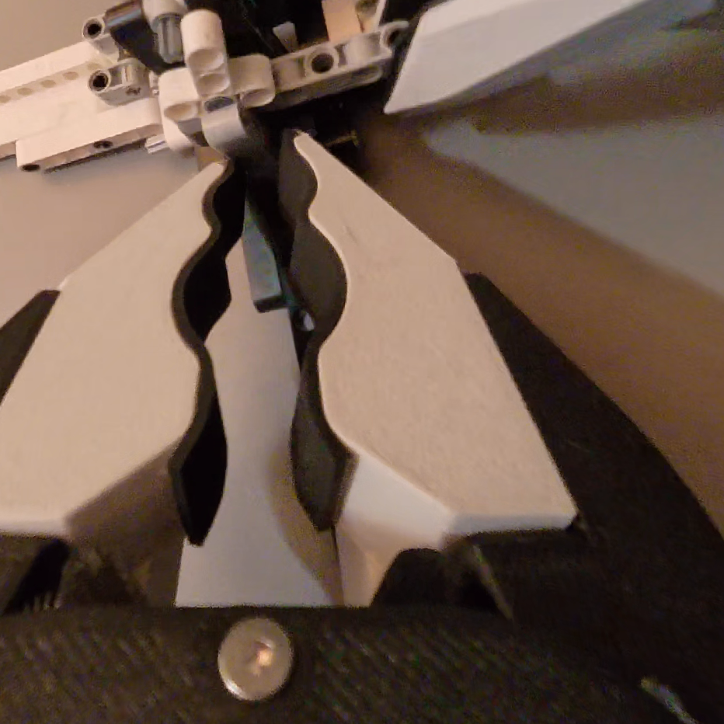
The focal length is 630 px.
[request] So how far away from us is the spot at <505, 359> in this picture? Report lengths in centimeters. Reply in plain English.
[reply] The camera's distance to the spot at <505, 359> comes out to 8.9 centimeters.
[request] Are the camera and the spot at <579, 355> more than 10 centimeters apart? Yes or no?
[reply] yes
[request] What's the depth of the spot at <387, 484> in this frame? Report lengths in centimeters. Reply in plain English.
[reply] The image puts the spot at <387, 484> at a depth of 7.4 centimeters.
[request] Tell which is farther away: the spot at <356, 656> or the spot at <522, 360>. Reply in plain English.
[reply] Of the spot at <356, 656> and the spot at <522, 360>, the camera is farther from the spot at <522, 360>.
[request] Estimate the true distance between the spot at <505, 359> and the spot at <579, 355>. Report lengths in centimeters. Reply in plain English.
[reply] Taking depth into account, the spot at <505, 359> and the spot at <579, 355> are 7.2 centimeters apart.
[request] Estimate the real-world distance between the spot at <387, 484> and the spot at <512, 656>. Report lengths in centimeters. Reply in plain English.
[reply] The vector from the spot at <387, 484> to the spot at <512, 656> has a length of 2.0 centimeters.
[request] Please determine how far apart the spot at <356, 656> and the spot at <147, 558> are. Report lengths in centimeters. Reply in plain English.
[reply] A string stretched from the spot at <356, 656> to the spot at <147, 558> would measure 3.0 centimeters.
